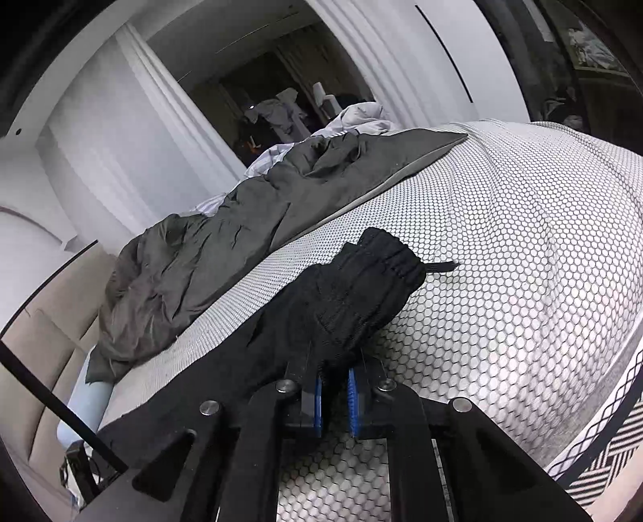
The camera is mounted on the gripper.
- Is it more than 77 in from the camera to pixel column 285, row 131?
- yes
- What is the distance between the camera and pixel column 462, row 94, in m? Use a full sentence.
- From where the picture was taken, pixel column 462, row 94 is about 1.317 m away.
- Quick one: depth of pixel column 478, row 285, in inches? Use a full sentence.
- From where the picture was taken, pixel column 478, row 285 is about 8.8 in away.
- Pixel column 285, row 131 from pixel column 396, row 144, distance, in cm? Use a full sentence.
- The Euclidean distance from pixel column 285, row 131 to pixel column 396, row 144 measures 332.4 cm.
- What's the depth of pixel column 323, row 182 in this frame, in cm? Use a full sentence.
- Pixel column 323, row 182 appears at a camera distance of 61.3 cm.
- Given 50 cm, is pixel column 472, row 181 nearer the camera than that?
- yes
